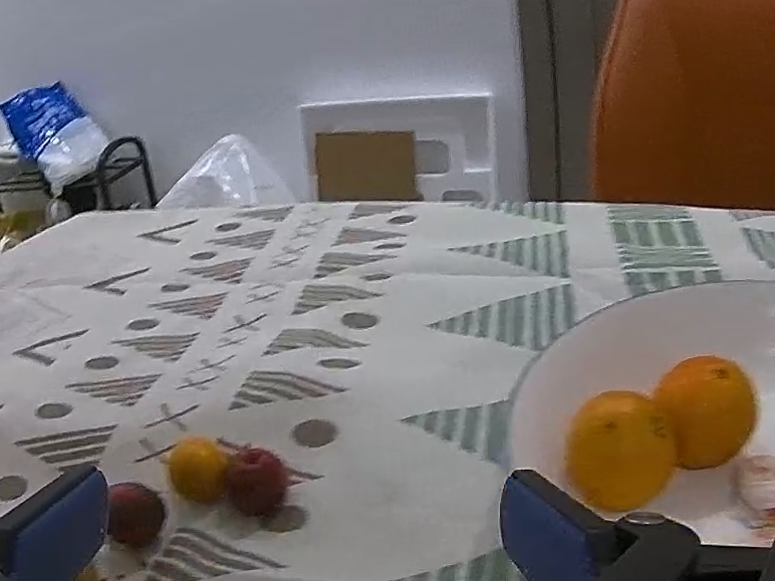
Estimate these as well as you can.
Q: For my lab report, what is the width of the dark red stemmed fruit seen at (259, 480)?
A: Roughly 2.3 cm.
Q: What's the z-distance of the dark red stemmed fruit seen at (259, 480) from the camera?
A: Roughly 26.9 cm.
